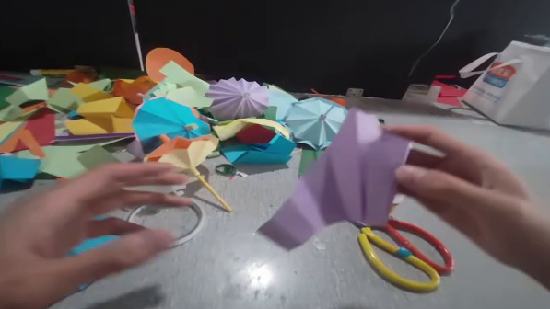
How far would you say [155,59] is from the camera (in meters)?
0.65

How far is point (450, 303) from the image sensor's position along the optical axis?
31.8 cm

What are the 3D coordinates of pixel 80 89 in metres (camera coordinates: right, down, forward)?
(-0.373, -0.168, 0.569)

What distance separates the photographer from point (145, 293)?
0.29 metres

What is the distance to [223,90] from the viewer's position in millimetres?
539

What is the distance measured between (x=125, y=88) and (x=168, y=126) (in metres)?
0.20

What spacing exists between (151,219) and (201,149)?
12.5 cm

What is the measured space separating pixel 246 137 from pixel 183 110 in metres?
0.12

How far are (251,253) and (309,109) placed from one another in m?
0.34

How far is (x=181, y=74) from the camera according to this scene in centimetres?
55.3

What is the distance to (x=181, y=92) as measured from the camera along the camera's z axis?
528mm

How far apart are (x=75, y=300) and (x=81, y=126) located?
367 millimetres

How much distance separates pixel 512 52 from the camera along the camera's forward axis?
0.75 meters

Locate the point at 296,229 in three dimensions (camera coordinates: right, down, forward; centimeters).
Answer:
(1.5, 6.7, 20.9)

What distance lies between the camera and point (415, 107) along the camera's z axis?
2.844ft

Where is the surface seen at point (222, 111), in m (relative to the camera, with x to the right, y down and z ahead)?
(-0.095, -0.107, 0.541)

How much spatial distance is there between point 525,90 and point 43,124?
3.574 feet

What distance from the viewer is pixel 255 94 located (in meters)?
0.57
